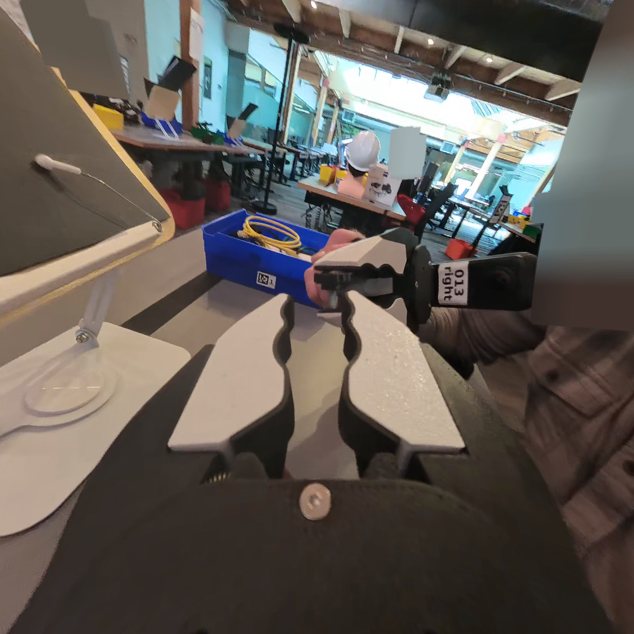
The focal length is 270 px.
### The blue bin at pixel (x=254, y=261) vs the spot at (x=522, y=62): is the first one nearer the camera? (Y/N)
Y

### Distance, the spot at (x=525, y=25) to the bolt at pixel (x=332, y=301) in centimeters? Roughly is fine.
about 484 centimeters

### Give me the depth of the white stand at pixel (x=86, y=360). Give it in centimeters. Roughly is fine.
about 32 centimeters

